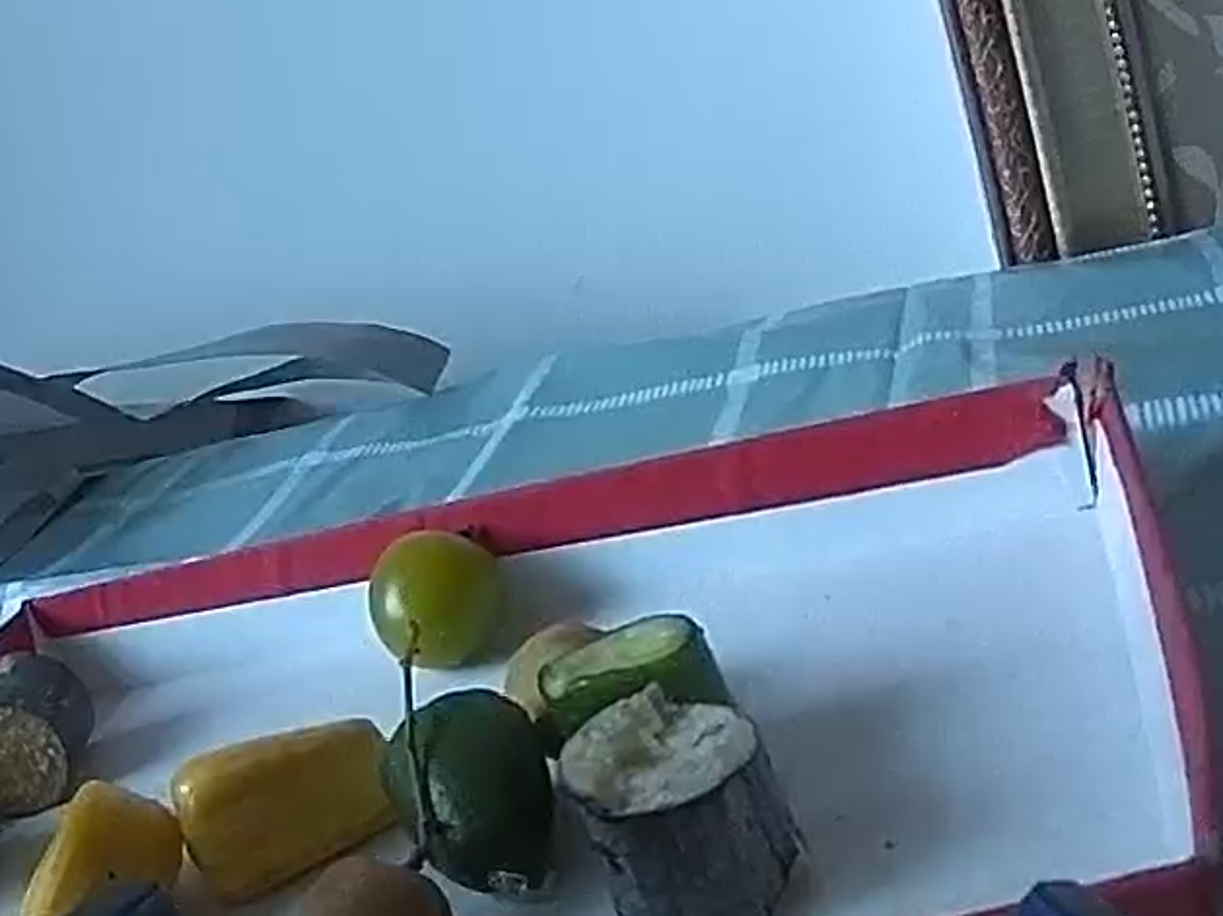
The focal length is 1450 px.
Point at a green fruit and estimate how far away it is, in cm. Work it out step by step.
Pixel: (479, 769)
Opposite edges: (445, 696), (494, 892)
Span in pixels = √((494 − 445)² + (892 − 696)²) = 202 px
Actual span ≈ 3.9 cm
Distance = focal length × actual span / span in pixels = 1450 × 3.9 / 202 = 28.0 cm
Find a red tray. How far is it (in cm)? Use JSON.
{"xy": [943, 619], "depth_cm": 31.2}
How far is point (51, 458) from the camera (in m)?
0.612
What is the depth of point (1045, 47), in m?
0.569
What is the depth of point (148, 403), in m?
0.686
